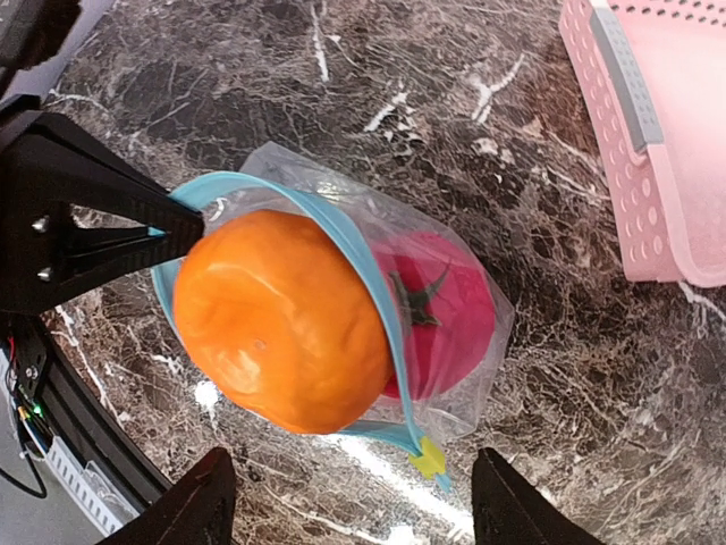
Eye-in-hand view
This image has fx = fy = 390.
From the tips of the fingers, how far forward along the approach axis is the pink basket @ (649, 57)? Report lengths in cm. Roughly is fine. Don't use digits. nineteen centimetres
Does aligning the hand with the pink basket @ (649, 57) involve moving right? yes
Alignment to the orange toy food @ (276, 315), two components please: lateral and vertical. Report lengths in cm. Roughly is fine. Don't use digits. left: two centimetres, up: three centimetres
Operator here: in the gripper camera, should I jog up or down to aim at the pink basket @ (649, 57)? up
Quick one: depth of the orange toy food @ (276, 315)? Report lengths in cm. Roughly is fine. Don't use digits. eleven centimetres
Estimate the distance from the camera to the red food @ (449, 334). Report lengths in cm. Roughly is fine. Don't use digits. fifteen centimetres
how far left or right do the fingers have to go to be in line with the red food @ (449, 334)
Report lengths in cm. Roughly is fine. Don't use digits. right: four centimetres
